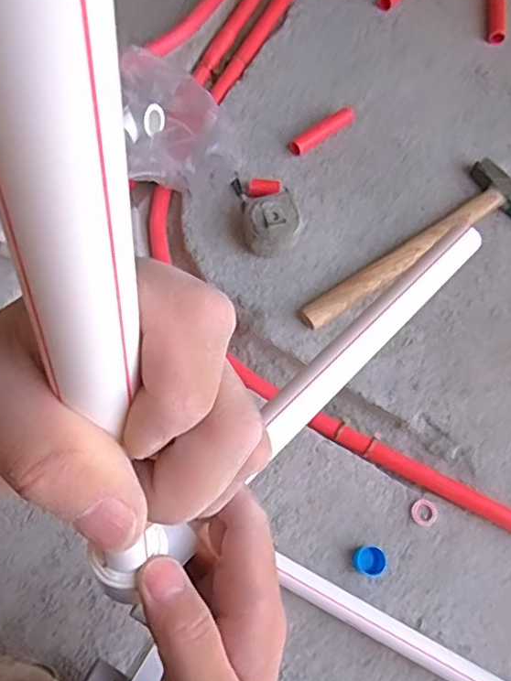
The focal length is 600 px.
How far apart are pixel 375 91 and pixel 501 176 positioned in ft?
0.630

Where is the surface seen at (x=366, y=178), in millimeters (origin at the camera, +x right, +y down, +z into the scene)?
(134, -196, 740)

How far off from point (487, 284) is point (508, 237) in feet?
0.223

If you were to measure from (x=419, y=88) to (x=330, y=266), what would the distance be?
28.1cm

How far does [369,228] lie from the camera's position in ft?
2.341

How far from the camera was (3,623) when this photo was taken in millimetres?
535

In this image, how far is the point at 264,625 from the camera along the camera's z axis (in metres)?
0.244

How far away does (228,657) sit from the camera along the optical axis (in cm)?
23.6

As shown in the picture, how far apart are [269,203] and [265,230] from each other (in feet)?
0.101

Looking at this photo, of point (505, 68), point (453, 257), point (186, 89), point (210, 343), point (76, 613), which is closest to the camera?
point (210, 343)

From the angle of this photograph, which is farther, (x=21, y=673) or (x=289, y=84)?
(x=289, y=84)

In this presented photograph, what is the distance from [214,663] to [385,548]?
0.394 m

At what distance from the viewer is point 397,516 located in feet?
1.975

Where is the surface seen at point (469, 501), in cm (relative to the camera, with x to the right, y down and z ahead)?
(21.8, 16.5, 60.9)

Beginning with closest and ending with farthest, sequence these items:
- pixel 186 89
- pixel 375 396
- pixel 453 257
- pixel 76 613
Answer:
pixel 453 257 → pixel 76 613 → pixel 375 396 → pixel 186 89

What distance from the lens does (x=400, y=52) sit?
80.4 cm

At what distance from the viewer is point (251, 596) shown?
0.250 meters

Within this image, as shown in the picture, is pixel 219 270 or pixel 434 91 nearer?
pixel 219 270

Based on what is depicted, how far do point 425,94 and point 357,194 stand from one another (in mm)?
172

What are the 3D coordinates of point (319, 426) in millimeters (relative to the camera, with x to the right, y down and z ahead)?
(67, 92, 627)

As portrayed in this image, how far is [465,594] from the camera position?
1.904 feet

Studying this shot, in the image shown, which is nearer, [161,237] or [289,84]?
[161,237]

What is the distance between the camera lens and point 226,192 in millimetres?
705
